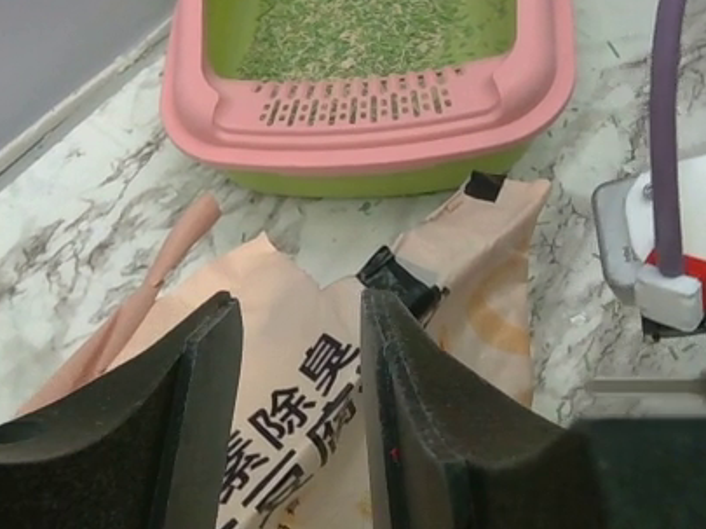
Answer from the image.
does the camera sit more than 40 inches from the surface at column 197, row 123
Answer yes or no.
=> no
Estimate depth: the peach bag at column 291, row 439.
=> about 25.5 centimetres
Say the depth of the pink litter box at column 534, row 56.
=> about 40.9 centimetres
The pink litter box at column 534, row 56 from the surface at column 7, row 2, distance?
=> about 40.7 centimetres
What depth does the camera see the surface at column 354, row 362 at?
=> about 26.5 centimetres
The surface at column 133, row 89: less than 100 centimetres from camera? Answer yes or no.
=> yes
